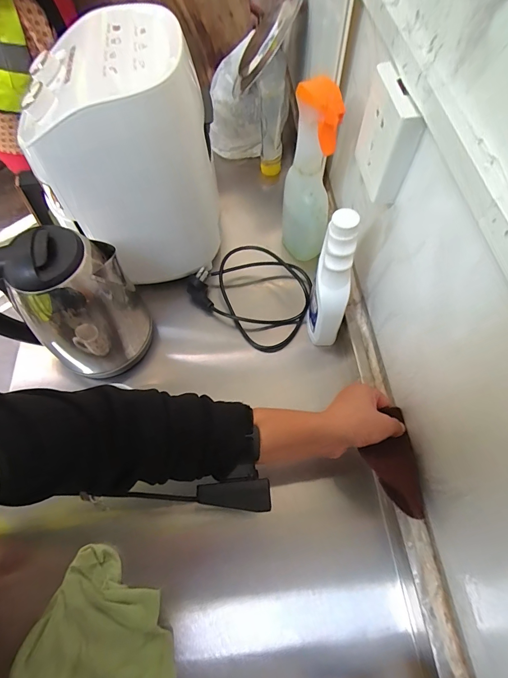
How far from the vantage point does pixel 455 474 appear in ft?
1.028

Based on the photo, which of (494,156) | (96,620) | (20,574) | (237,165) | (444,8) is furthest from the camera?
(237,165)

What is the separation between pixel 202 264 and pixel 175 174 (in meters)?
0.143

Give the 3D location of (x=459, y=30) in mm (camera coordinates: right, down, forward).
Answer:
(144, -217, 266)

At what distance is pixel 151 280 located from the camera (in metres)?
0.587

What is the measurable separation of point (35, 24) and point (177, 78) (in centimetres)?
64.3

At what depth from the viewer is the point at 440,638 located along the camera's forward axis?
333mm

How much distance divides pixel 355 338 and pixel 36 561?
554mm

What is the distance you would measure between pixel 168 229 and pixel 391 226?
13.27 inches

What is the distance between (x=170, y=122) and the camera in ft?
1.395

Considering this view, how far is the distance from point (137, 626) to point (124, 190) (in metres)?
0.552

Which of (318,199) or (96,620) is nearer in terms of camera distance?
(96,620)

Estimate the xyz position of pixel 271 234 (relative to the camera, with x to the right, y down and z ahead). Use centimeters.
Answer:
(3.6, -23.1, 79.3)

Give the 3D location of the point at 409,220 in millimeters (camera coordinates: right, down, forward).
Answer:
(152, -115, 359)

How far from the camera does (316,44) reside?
2.061 ft

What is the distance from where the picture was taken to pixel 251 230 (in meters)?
0.789

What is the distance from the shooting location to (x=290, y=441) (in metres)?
0.330

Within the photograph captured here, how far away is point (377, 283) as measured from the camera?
0.455m

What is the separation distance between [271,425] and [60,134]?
39.2 cm

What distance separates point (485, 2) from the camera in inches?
9.45

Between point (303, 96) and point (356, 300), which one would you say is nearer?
point (303, 96)

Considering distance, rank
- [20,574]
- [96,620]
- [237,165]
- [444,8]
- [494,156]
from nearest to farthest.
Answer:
[494,156], [444,8], [96,620], [20,574], [237,165]

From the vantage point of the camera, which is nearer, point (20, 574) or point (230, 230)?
point (20, 574)
